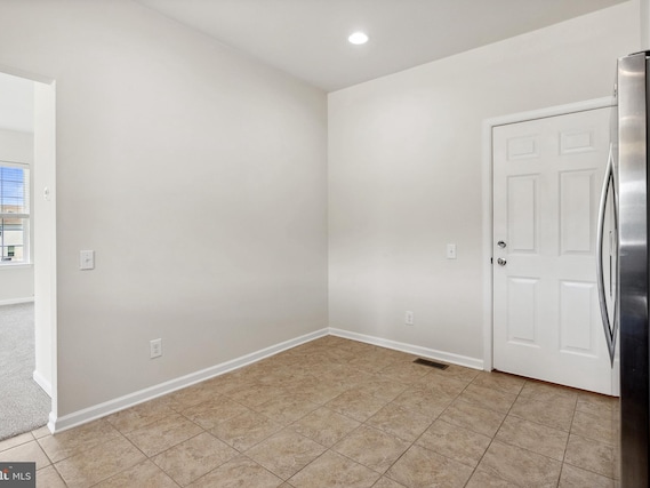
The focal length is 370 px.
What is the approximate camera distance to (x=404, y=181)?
11.5ft

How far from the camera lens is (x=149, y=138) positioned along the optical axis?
254 cm

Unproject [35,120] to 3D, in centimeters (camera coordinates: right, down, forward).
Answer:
(-213, -91, 268)

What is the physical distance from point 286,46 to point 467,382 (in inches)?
121

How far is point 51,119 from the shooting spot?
2153mm

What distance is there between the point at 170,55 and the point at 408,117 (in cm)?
209

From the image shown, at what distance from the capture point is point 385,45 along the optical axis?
119 inches

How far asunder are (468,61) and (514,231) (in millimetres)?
1493

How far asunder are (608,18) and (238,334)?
143 inches

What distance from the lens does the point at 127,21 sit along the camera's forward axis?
2.41m

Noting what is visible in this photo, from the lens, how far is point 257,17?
103 inches

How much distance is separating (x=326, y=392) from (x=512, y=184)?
218cm

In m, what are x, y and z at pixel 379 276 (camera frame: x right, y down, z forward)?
(0.56, 0.33, 3.74)

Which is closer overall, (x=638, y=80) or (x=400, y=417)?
(x=638, y=80)

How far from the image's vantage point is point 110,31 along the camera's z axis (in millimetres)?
2327

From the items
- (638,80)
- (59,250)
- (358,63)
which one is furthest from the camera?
(358,63)

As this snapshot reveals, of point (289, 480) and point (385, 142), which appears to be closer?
point (289, 480)

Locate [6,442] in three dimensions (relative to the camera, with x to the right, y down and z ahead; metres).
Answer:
(-1.78, 1.11, 2.04)

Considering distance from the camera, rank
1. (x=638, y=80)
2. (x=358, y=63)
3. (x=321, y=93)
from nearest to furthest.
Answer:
(x=638, y=80), (x=358, y=63), (x=321, y=93)

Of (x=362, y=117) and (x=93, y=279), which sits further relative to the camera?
(x=362, y=117)

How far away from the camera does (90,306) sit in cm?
228

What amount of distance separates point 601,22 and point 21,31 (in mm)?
3633

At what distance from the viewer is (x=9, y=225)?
19.8 ft
